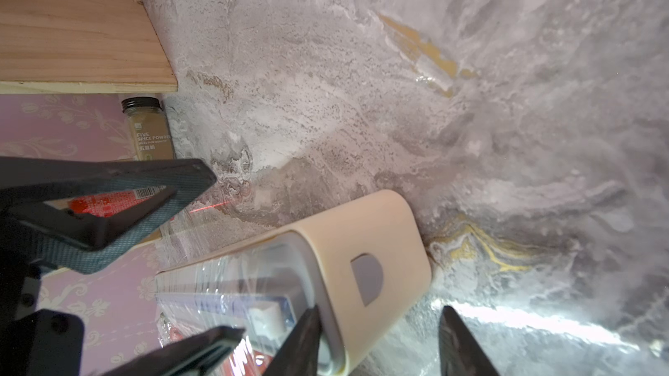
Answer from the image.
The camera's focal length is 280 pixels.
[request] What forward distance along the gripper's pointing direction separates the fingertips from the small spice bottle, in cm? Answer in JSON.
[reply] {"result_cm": 30.4}
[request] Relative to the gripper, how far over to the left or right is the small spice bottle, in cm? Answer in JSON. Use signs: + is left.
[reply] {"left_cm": 32.1}
